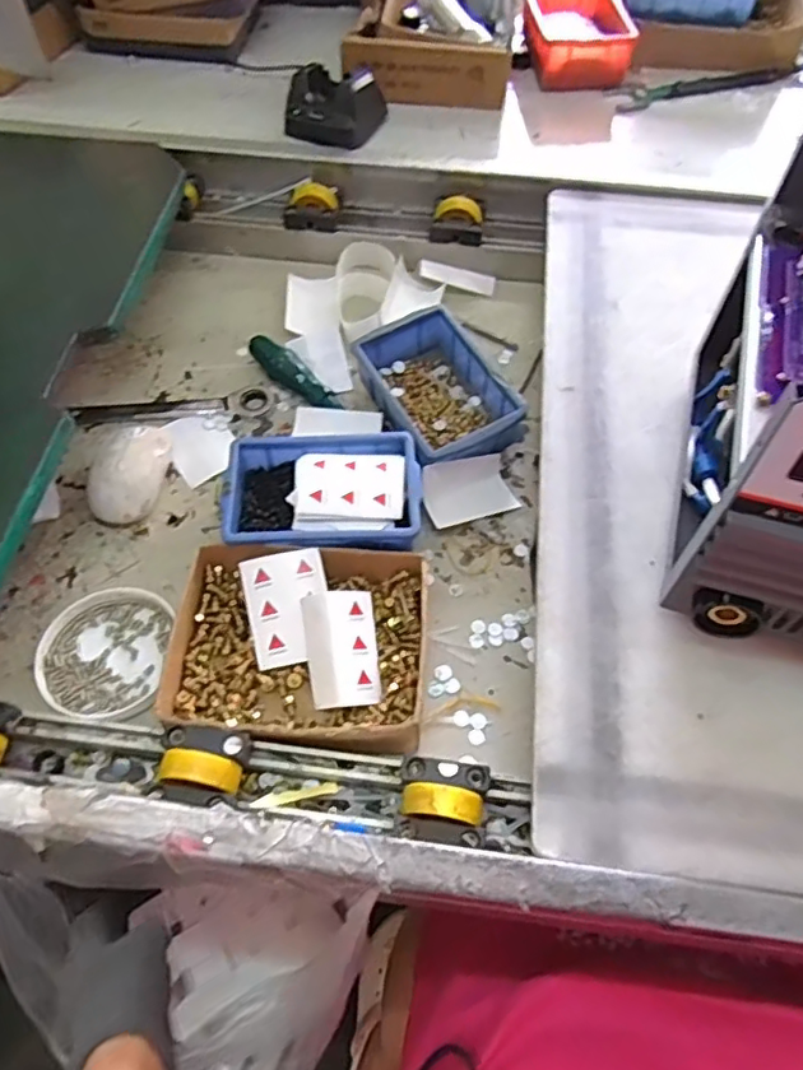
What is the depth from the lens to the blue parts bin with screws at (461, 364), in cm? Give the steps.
Opposite edges: (388, 324), (488, 455)
Physical size parallel to the image plane ≈ 14.0 cm
Apparent size = √((488 - 388)² + (455 - 324)²) = 165 px
Focal length ≈ 720 px
Distance from the camera = focal length × physical size / apparent size = 720 × 14.0 / 165 = 61.1 cm
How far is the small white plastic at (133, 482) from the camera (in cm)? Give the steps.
Opposite edges: (128, 427), (127, 526)
Physical size parallel to the image plane ≈ 8.1 cm
Apparent size = √((128 - 127)² + (526 - 427)²) = 99 px
Distance from the camera = focal length × physical size / apparent size = 720 × 8.1 / 99 = 58.9 cm
